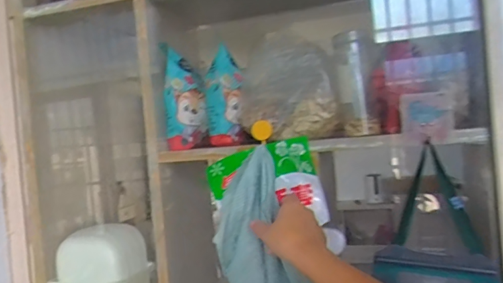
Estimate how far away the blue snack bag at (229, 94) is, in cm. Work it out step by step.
Edges: (220, 44), (231, 145)
Real span ≈ 15.8 cm
Span in pixels = sqrt((231 - 220)^2 + (145 - 44)^2) = 102 px
Focal length ≈ 440 px
Distance from the camera = focal length * real span / span in pixels = 440 * 15.8 / 102 = 68.2 cm
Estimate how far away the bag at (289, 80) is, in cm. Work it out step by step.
Edges: (285, 32), (285, 139)
Real span ≈ 16.6 cm
Span in pixels = 139 - 32 = 107 px
Distance from the camera = focal length * real span / span in pixels = 440 * 16.6 / 107 = 68.3 cm
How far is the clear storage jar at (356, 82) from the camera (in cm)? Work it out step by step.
Edges: (352, 30), (360, 135)
Real span ≈ 15.3 cm
Span in pixels = sqrt((360 - 352)^2 + (135 - 30)^2) = 105 px
Distance from the camera = focal length * real span / span in pixels = 440 * 15.3 / 105 = 64.1 cm
